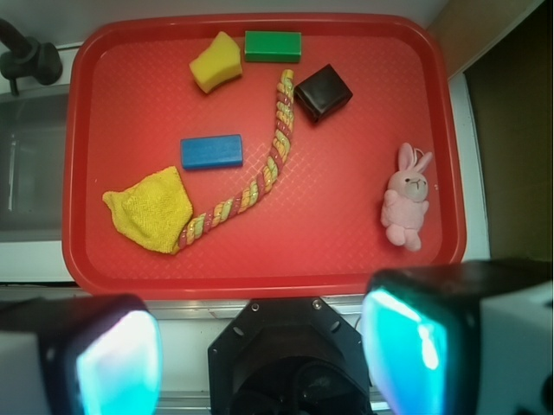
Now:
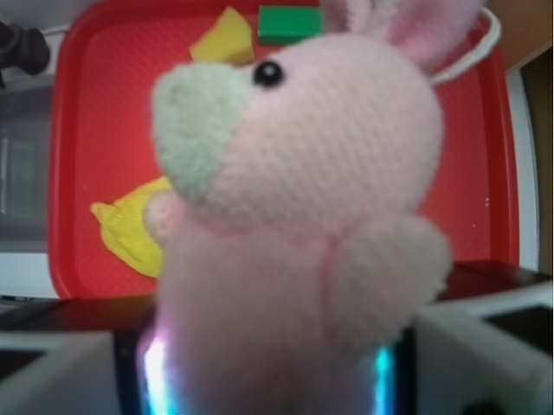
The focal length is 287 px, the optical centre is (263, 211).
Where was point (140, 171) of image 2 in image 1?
[146, 165]
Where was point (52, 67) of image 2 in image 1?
[63, 79]
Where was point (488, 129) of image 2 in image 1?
[435, 126]
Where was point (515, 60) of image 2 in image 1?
[457, 67]
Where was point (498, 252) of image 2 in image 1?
[448, 225]
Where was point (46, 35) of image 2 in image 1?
[59, 49]
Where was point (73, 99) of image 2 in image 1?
[85, 105]
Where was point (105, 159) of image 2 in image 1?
[114, 156]
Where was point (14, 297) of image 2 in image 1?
[24, 283]
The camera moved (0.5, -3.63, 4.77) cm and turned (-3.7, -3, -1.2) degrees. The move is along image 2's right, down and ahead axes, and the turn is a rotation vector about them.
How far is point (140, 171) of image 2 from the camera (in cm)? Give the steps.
Match in image 1: (146, 165)
Lens distortion: small
Without the rotation = (146, 165) rotated by (3.7, 3, 1.2) degrees = (163, 145)
Parallax in y = 145 - 171 = -26 px
Pixels from centre = 145 - 211 = -66 px
Depth = (focal length × move down - pixels from centre × move ahead) / parallax = (287 × (-3.63) - (-66) × 4.77) / (-26) = (-1041.81 - (-314.82)) / (-26) = -726.99 / (-26) = 28.0 cm
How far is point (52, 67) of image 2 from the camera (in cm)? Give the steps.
Match in image 1: (63, 79)
Lens distortion: too large to triangulate
Depth by eye ≈ 30.0 cm
